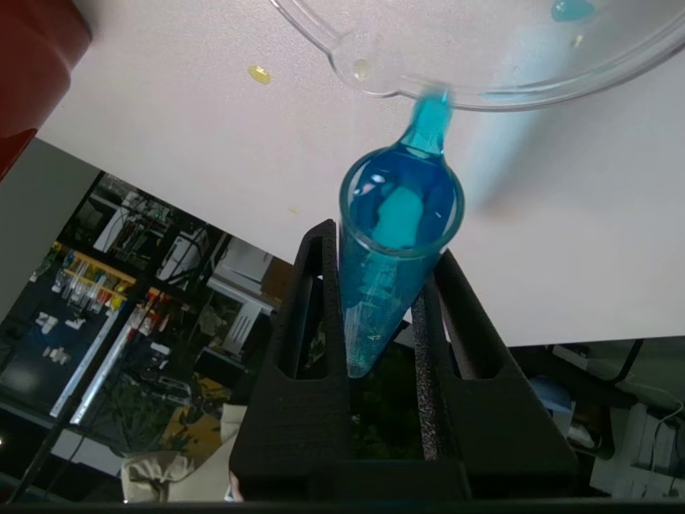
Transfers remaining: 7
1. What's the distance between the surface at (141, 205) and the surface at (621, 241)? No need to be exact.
Roughly 113 inches.
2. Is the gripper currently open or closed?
Closed around an object.
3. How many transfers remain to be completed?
There are 7 transfers remaining.
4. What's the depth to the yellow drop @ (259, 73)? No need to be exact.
Roughly 8 inches.
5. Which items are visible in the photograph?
The photograph shows a black gripper, a tube of blue liquid, a clear dish, a white surface, a red object and a cluttered room in the background.
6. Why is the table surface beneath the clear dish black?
The surface beneath the clear dish is not black; it is white.
